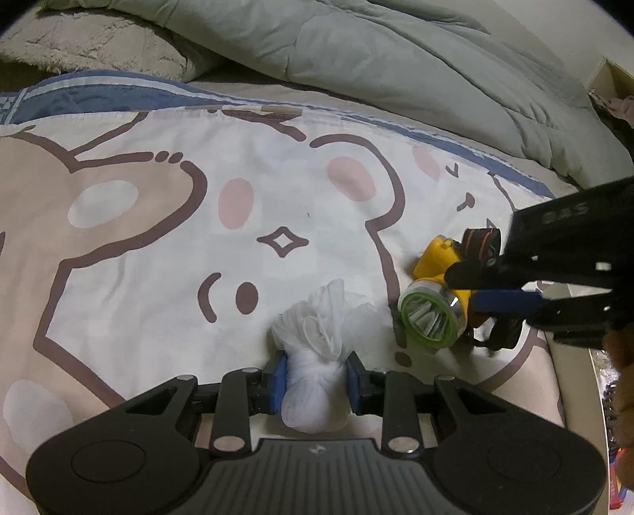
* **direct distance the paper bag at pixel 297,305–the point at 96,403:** paper bag not found
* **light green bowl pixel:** not in the image
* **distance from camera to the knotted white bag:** 13 cm
